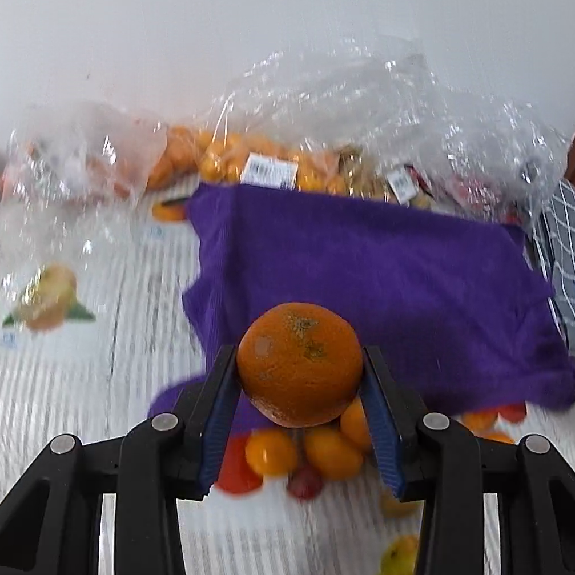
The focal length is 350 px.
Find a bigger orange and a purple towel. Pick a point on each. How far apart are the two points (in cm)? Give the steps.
Bigger orange: pixel (300, 354), depth ≈ 10.0 cm
Purple towel: pixel (452, 303), depth ≈ 32.2 cm
Gap in the image plane ≈ 15.2 cm
Depth gap = 32.2 - 10.0 = 22.2 cm
Straight-line distance = sqrt(gap in the image plane^2 + depth gap^2) = sqrt(15.2^2 + 22.2^2) = 26.9 cm
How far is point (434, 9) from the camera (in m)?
0.35
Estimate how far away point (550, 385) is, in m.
0.24
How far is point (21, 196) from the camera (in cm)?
22.4
